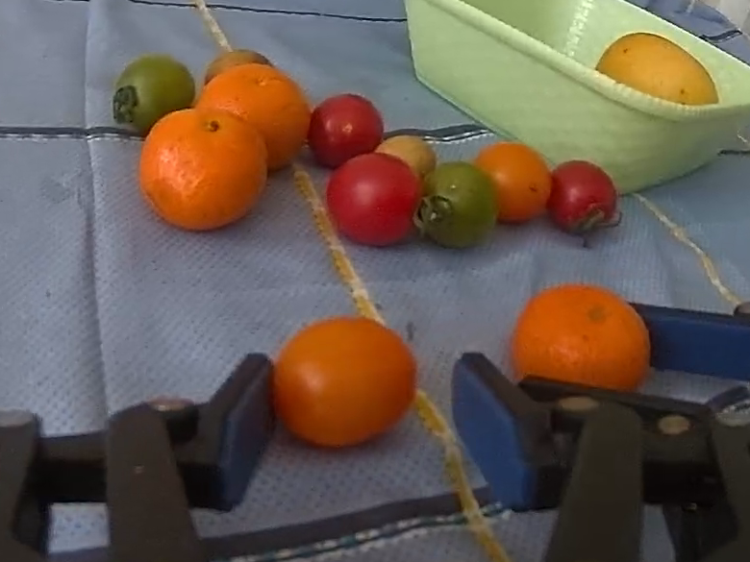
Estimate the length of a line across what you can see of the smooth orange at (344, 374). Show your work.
Physical size ~ 2.9 cm
Endpoints: (337, 316), (353, 446)
Size in pixels = sqrt((353 - 337)**2 + (446 - 316)**2) = 131 px
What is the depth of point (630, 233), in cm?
27.2
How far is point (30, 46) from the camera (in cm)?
29.4
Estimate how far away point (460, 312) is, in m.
0.211
